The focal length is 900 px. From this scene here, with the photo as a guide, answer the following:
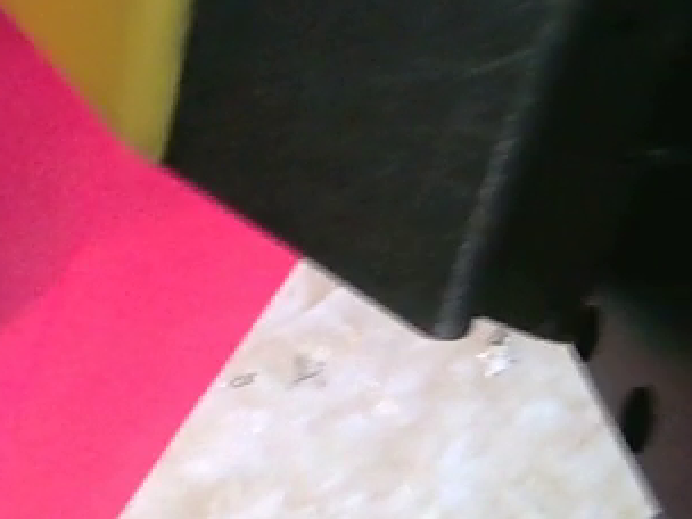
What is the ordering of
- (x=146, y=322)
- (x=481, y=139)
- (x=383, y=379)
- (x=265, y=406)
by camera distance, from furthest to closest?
1. (x=383, y=379)
2. (x=265, y=406)
3. (x=146, y=322)
4. (x=481, y=139)

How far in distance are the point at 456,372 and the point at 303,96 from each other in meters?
0.137

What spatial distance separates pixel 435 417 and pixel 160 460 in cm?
7.6

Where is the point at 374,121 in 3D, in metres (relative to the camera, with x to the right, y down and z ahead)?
(0.002, -0.012, 0.079)

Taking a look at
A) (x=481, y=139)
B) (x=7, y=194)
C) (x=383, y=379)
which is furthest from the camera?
(x=383, y=379)

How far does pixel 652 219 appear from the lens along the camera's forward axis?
0.308 feet

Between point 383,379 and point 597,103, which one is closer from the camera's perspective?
point 597,103

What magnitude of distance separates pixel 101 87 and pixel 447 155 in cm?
3.2

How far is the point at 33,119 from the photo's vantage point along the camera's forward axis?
11.3 centimetres

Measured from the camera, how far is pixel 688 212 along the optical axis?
0.090 m

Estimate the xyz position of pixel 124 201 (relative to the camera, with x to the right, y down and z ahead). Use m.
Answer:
(-0.032, -0.008, 0.127)

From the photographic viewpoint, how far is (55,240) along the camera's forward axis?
0.396ft

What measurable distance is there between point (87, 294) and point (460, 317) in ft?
0.205

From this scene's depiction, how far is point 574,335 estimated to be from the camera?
9.7 centimetres

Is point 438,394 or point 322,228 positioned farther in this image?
point 438,394

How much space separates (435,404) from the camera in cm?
20.5

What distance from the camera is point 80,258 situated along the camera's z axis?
0.125 meters

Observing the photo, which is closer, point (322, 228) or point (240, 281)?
point (322, 228)

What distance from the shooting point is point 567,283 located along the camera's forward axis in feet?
0.304

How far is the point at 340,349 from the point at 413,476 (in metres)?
0.049

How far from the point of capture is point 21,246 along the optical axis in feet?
0.385

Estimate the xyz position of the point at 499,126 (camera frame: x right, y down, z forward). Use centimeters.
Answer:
(1.3, -1.1, 7.8)

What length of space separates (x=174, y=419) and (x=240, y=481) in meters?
0.025
